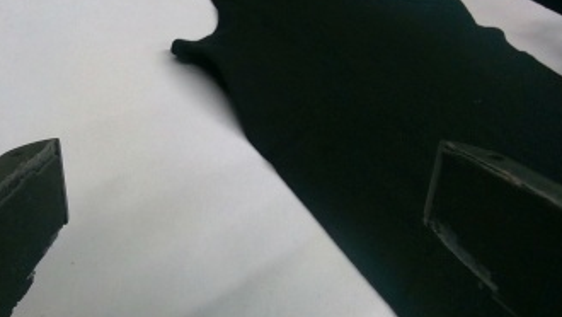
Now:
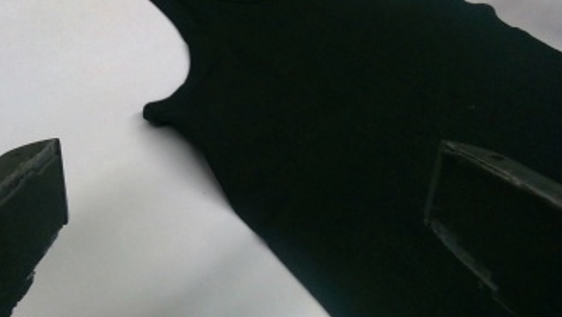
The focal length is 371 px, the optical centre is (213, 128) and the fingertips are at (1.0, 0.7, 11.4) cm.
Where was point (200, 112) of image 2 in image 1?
[225, 57]
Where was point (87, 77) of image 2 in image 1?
[122, 15]
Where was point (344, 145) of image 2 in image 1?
[356, 107]
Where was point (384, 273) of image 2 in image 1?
[386, 213]
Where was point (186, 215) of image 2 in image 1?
[202, 133]
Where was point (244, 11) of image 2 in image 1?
out of view
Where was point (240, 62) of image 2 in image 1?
[265, 28]
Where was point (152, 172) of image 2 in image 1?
[175, 98]
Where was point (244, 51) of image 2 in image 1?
[269, 21]
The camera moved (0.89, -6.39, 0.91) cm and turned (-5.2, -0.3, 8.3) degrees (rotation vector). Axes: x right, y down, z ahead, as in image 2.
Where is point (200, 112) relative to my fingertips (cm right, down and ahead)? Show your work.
Same point in image 1: (225, 57)
Lens distortion: small
With the camera's turn undone = (225, 57) rotated by (5.2, 0.3, -8.3) degrees = (214, 20)
Disparity in y = 20 - 112 = -92 px
Pixels from centre = 20 - 128 = -108 px
Depth = (focal length * move down - pixels from centre * move ahead) / disparity = (371 * (-6.39) - (-108) * 0.91) / (-92) = (-2370.69 - (-98.28)) / (-92) = -2272.41 / (-92) = 24.7 cm
Right of the camera = (x - centre x) * depth / focal length = (200 - 213) * 24.7 / 371 = -0.9 cm
Down from the camera = (y - centre y) * depth / focal length = (112 - 128) * 24.7 / 371 = -1.1 cm
Offset = (right, down, depth) - fingertips = (-0.9, -1.1, 24.7) - (1.0, 0.7, 11.4) = (-1.9, -1.8, 13.3) cm
Is that point where the fingertips would close? no
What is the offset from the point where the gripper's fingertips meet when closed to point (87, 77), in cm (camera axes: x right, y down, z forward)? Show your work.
Same point in image 1: (122, 15)
Lens distortion: small
With the camera's turn undone = (122, 15) rotated by (5.2, 0.3, -8.3) degrees = (103, -8)
Disparity in y = -8 - 77 = -85 px
Pixels from centre = -8 - 128 = -136 px
Depth = (focal length * move down - pixels from centre * move ahead) / disparity = (371 * (-6.39) - (-136) * 0.91) / (-85) = (-2370.69 - (-123.76)) / (-85) = -2246.93 / (-85) = 26.4 cm
Right of the camera = (x - centre x) * depth / focal length = (87 - 213) * 26.4 / 371 = -9.0 cm
Down from the camera = (y - centre y) * depth / focal length = (77 - 128) * 26.4 / 371 = -3.6 cm
Offset = (right, down, depth) - fingertips = (-9.0, -3.6, 26.4) - (1.0, 0.7, 11.4) = (-10.0, -4.3, 15.0) cm
Is that point where the fingertips would close? no
